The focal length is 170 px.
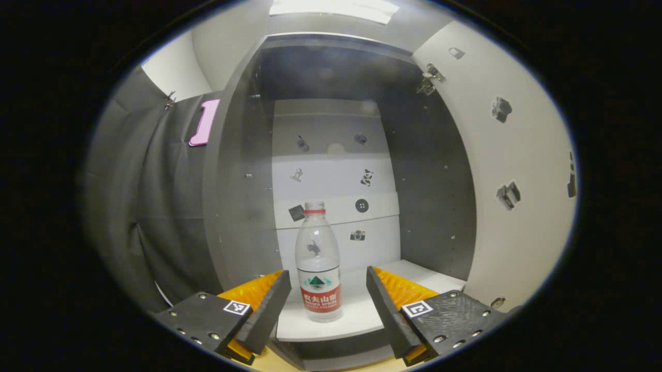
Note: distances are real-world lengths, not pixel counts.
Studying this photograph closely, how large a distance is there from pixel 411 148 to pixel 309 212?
36.1 cm

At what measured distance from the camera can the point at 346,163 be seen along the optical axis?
0.51m

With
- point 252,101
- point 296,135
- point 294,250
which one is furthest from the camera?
point 296,135

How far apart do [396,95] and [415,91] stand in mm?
101

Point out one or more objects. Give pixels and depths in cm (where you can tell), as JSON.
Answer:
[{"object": "open cabinet", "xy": [243, 197], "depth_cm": 20.4}, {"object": "bottle", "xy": [318, 263], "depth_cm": 20.5}, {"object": "cabinet door", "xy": [517, 170]}]

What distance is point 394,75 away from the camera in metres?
0.35

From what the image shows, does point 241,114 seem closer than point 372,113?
Yes

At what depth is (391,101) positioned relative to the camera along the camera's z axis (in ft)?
1.50

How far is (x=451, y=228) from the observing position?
28.6cm

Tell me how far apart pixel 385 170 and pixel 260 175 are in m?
0.39

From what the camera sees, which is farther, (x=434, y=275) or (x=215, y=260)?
(x=434, y=275)

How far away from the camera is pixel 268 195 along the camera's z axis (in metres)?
0.39

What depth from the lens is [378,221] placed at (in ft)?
1.60

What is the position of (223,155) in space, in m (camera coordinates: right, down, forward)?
(-0.112, -0.040, 0.144)

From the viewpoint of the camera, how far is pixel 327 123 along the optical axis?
0.53 meters

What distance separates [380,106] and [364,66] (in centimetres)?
23.9

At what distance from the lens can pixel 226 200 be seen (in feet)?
0.49

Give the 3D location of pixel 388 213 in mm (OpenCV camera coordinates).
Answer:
(182, 84, 497)
